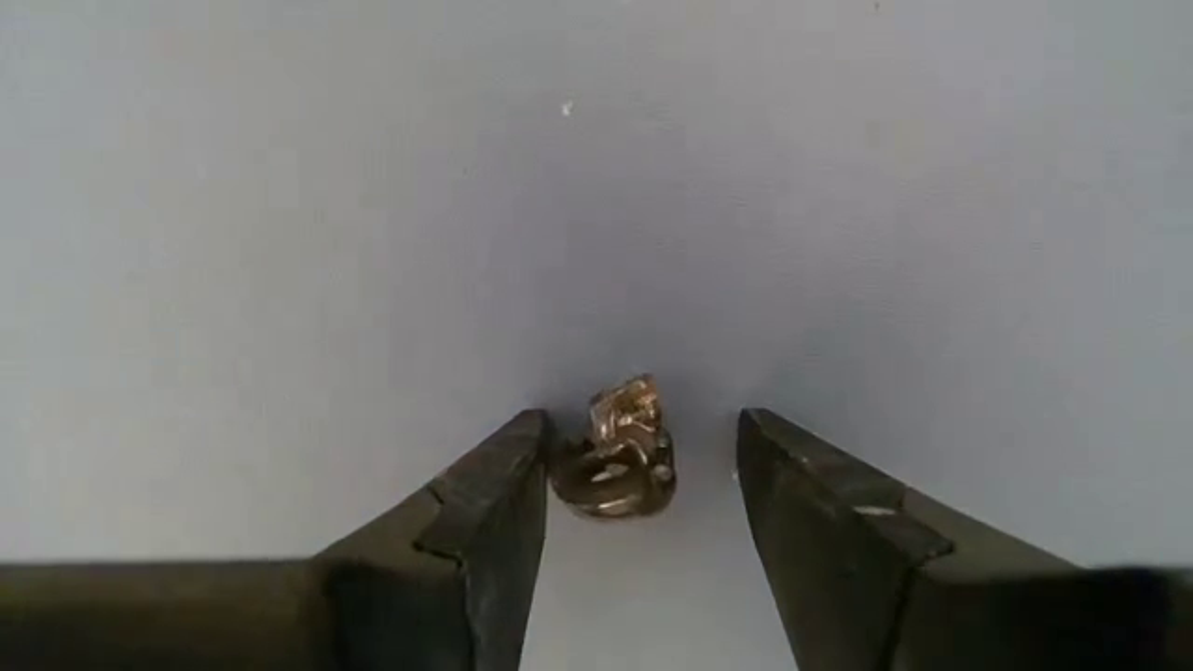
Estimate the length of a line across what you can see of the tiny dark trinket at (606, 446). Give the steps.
Actual size ≈ 2.0 cm
Edges: (592, 397), (627, 517)
Size in the image = √((627 − 592)² + (517 − 397)²) = 125 px
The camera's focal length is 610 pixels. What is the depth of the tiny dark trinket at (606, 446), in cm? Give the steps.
Distance from the camera = focal length × actual size / size in the image = 610 × 2.0 / 125 = 9.8 cm
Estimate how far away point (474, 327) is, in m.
0.099
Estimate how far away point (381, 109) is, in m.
0.090
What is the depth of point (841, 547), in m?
0.074
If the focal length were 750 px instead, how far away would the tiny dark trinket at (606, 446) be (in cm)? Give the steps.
Distance from the camera = focal length × actual size / size in the image = 750 × 2.0 / 125 = 12.0 cm
